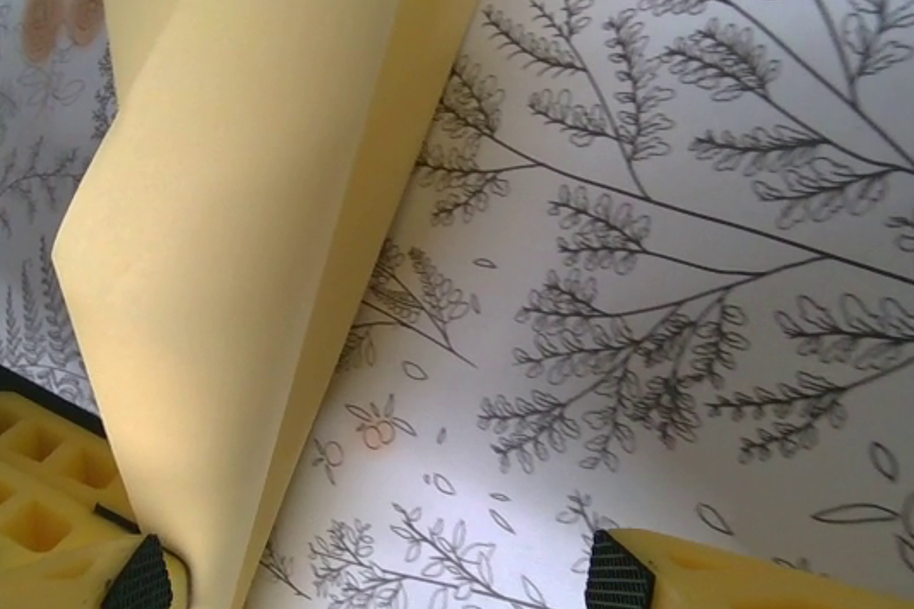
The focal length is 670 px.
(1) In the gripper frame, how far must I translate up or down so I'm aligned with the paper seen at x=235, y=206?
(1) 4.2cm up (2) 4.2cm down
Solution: 1
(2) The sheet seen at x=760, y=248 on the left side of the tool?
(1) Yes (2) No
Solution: 2
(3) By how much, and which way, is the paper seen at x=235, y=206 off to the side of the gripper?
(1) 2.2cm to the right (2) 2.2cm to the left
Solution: 2
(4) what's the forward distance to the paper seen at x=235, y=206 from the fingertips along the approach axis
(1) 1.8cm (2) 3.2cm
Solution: 2
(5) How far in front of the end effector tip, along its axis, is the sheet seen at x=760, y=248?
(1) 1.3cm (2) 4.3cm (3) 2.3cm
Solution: 3
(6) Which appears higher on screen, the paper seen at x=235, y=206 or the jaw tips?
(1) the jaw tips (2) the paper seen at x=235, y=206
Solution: 2
